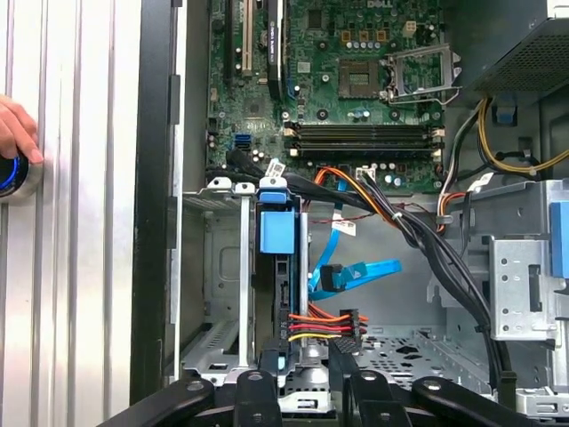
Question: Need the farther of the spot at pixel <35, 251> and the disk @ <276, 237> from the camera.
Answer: the spot at pixel <35, 251>

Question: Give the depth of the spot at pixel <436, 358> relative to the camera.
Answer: about 29.7 cm

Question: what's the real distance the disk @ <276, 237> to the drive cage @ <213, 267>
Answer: about 17.3 cm

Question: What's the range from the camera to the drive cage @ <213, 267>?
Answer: about 37.5 cm

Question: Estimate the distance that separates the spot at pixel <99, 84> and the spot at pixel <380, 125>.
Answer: about 31.5 cm

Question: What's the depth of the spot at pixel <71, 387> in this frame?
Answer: about 37.9 cm

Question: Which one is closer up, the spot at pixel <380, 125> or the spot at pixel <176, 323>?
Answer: the spot at pixel <176, 323>

